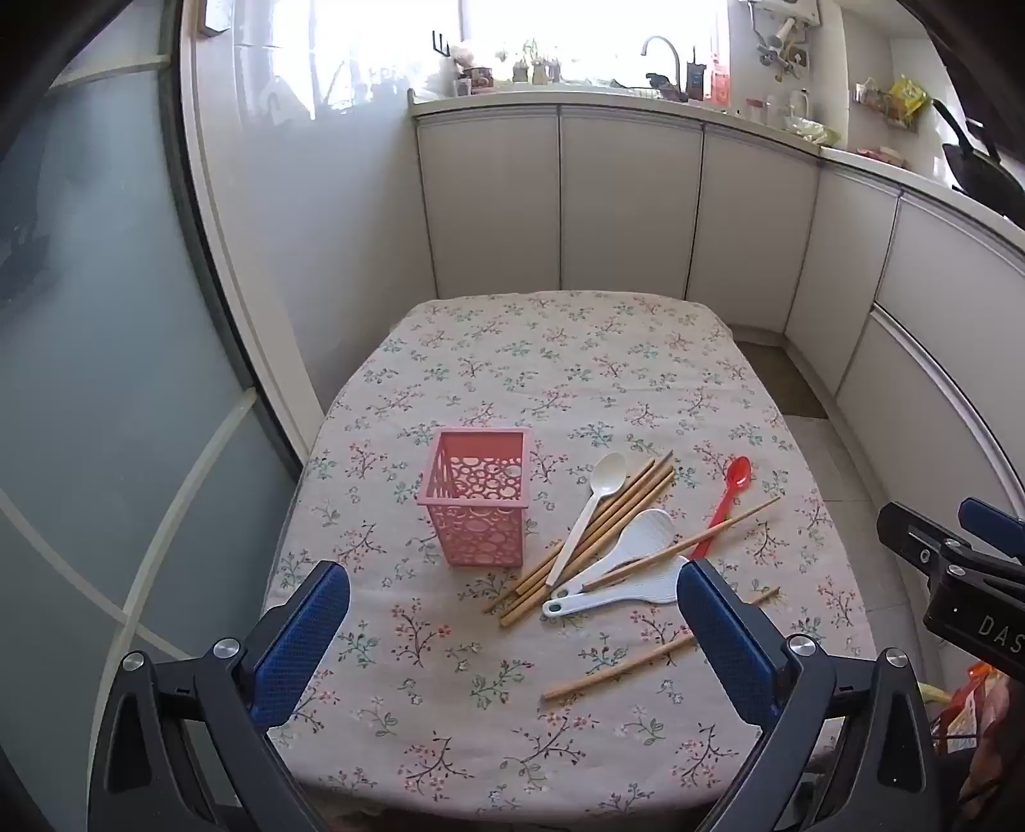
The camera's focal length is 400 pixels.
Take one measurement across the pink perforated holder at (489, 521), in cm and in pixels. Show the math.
Physical size ≈ 12.0 cm
Edges: (470, 565), (474, 428)
Size in pixels = sqrt((474 - 470)^2 + (565 - 428)^2) = 137 px
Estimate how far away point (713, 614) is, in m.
0.083
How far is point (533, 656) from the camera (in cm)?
28.3
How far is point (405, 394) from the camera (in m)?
0.524
